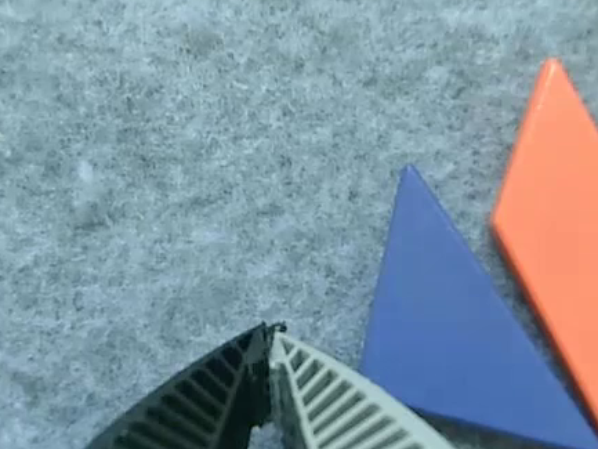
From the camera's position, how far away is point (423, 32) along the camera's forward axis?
0.435ft

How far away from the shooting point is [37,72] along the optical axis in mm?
143

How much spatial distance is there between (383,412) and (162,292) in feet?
0.194

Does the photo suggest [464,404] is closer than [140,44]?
Yes

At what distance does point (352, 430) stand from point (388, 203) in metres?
0.052

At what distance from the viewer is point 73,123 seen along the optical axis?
0.461 ft

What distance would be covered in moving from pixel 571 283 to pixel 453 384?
28mm

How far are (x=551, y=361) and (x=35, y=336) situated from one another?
0.109 metres

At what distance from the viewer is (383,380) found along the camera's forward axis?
11.8 cm

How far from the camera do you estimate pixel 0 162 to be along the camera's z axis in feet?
0.467

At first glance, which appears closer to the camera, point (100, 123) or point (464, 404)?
point (464, 404)

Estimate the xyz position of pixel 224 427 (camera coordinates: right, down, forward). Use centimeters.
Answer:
(-1.2, 3.2, 9.8)

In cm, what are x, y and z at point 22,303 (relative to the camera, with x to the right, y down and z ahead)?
(-6.2, 1.8, 13.8)

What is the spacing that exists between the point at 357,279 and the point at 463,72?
1.88 inches

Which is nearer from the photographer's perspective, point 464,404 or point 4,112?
point 464,404

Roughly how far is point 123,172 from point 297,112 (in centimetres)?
4.1

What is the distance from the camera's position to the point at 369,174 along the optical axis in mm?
131

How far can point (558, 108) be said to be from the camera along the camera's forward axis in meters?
0.119

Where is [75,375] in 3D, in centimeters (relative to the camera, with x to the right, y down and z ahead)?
(-4.9, 3.3, 13.5)

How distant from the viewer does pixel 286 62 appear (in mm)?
136

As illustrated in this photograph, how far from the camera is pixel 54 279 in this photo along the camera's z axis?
138mm
